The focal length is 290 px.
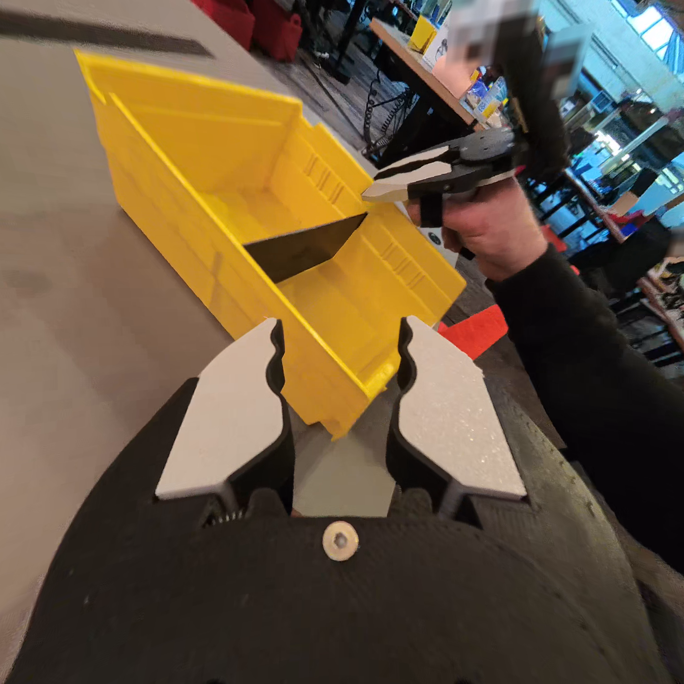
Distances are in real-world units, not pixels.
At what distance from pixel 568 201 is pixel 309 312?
5.780 meters

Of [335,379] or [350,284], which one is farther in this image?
[350,284]

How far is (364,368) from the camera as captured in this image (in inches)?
12.03

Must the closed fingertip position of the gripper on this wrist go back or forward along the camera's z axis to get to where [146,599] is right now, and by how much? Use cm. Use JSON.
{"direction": "back", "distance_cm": 10.0}

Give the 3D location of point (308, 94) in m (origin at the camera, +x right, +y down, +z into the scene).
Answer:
(-0.297, -2.204, 2.556)

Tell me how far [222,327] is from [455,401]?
223 mm

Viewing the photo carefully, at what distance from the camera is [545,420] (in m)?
1.896

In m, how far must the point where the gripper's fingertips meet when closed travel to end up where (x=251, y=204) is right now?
0.279

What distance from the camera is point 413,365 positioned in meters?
0.095

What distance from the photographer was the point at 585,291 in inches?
11.91

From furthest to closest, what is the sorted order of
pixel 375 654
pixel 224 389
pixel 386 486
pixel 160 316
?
pixel 386 486, pixel 160 316, pixel 224 389, pixel 375 654

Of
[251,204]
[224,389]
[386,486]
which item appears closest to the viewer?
[224,389]

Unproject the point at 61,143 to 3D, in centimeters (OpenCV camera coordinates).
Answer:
(-25.8, -18.2, 26.3)

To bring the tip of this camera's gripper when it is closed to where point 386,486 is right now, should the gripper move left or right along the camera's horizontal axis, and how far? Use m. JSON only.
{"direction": "right", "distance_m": 0.040}

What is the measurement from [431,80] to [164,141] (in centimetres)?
150.3

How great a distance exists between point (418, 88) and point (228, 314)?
1659 mm

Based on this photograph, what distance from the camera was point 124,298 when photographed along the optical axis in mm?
225

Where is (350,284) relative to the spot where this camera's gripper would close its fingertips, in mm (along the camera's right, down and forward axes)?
(10, -63, 225)

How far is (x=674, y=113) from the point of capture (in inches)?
170.96

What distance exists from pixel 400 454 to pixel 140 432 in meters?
0.065

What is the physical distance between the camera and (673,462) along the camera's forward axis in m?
0.275

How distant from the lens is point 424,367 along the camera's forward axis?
9.4 centimetres

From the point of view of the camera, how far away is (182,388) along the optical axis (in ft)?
0.281

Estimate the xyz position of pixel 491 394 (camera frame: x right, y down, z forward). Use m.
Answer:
(0.044, 0.015, 0.083)

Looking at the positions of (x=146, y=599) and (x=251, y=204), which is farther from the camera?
(x=251, y=204)

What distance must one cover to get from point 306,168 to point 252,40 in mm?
3340
